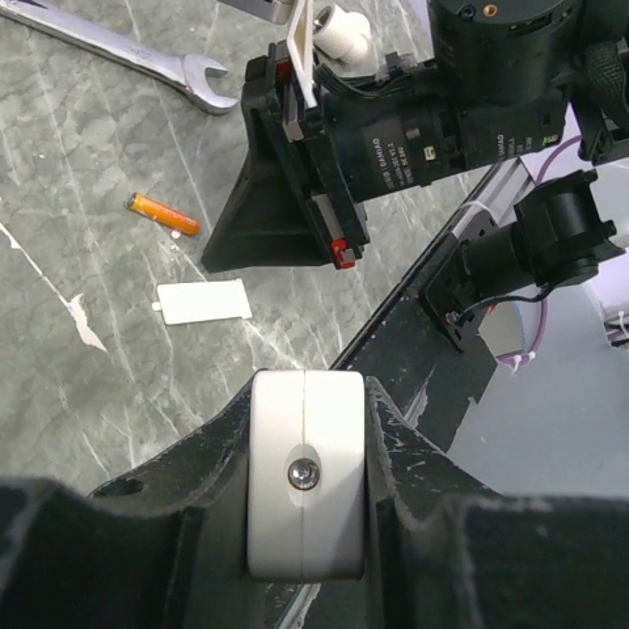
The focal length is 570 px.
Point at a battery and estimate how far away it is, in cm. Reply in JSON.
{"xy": [161, 214], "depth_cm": 33.4}
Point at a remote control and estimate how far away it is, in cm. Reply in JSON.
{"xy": [307, 537], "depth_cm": 8.9}
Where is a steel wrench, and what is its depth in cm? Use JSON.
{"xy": [119, 54], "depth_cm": 34.9}
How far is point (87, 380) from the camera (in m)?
0.280
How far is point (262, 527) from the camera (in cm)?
9.0
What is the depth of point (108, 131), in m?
0.334
